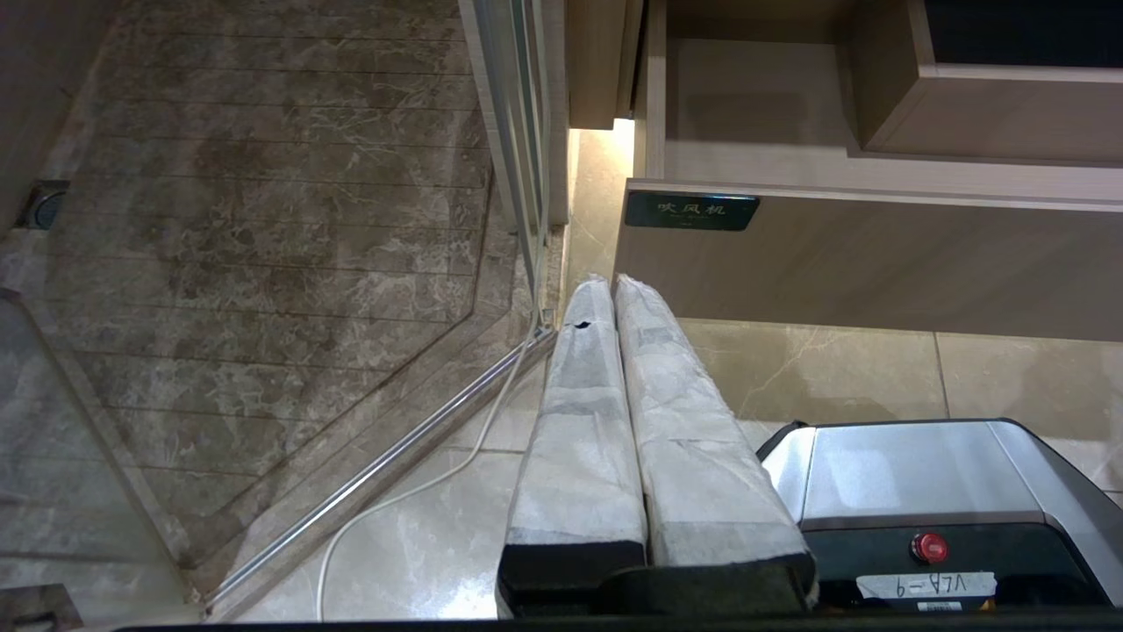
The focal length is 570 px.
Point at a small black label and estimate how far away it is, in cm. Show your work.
Position in the image: (656, 209)
Opposite edges: (625, 208), (754, 214)
Apparent size = sqrt((754 - 625)**2 + (214 - 208)**2) = 129 px
Real size ~ 8.5 cm
Distance from the camera = focal length * real size / apparent size = 570 * 8.5 / 129 = 37.6 cm
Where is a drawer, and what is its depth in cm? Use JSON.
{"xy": [898, 242], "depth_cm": 41.4}
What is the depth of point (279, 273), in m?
0.759
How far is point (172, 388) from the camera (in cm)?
69.5
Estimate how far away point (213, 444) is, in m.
0.672
